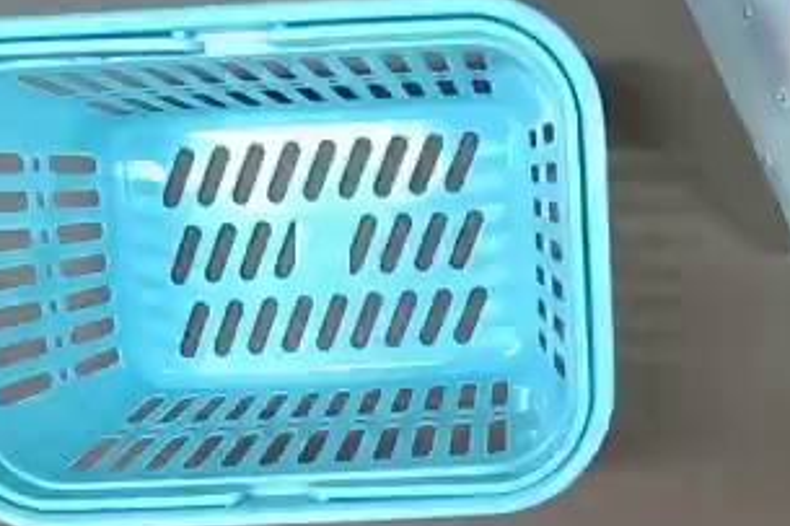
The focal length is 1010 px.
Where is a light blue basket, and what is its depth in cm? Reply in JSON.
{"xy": [242, 263], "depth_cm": 62.6}
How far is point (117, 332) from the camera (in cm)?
61.5
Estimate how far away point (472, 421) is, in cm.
54.8
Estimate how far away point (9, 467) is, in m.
0.48
